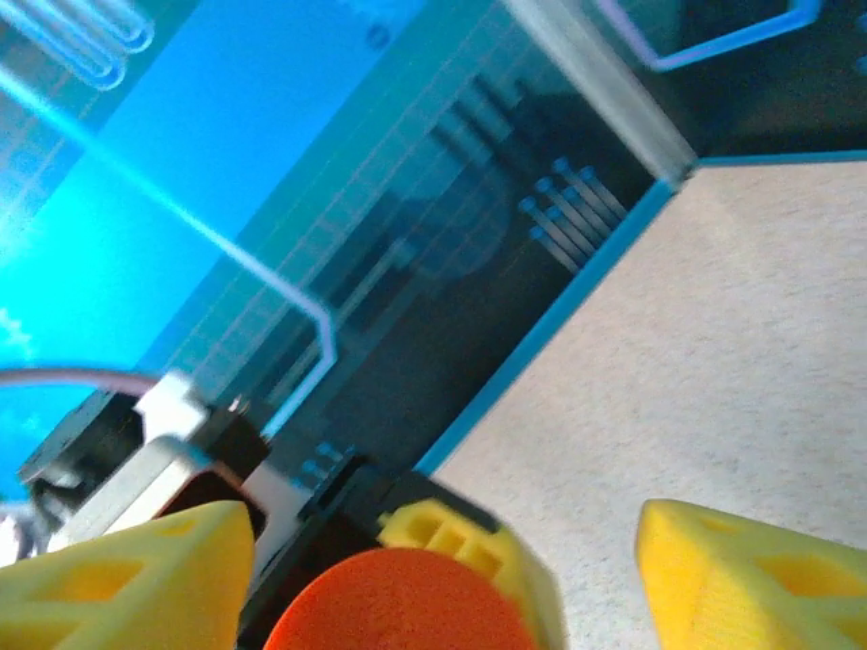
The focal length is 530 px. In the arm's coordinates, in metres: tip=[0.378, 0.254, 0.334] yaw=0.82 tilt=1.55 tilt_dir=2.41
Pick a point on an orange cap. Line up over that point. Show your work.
Orange cap: pixel (389, 599)
Going straight down, the gripper lands at: (483, 555)
Gap right in the image ≈ -0.015 m
Gap up in the image ≈ -0.006 m
Image right, in the arm's axes = (cos(yaw), sin(yaw)) = (cos(0.82), sin(0.82)) = (0.682, 0.731)
Image up, in the arm's axes = (-sin(yaw), cos(yaw)) = (-0.731, 0.682)
Move = gap right * image right + gap up * image up = -0.015 * (0.682, 0.731) + (-0.006) * (-0.731, 0.682) = (-0.006, -0.015) m
Target = tip + move = (0.378, 0.254) + (-0.006, -0.015) = (0.372, 0.239) m
Distance to move = sqrt((-0.006)^2 + (-0.015)^2) = 0.016 m
Lined up to begin with (within 0.02 m)? 0.016 < 0.02, so yes
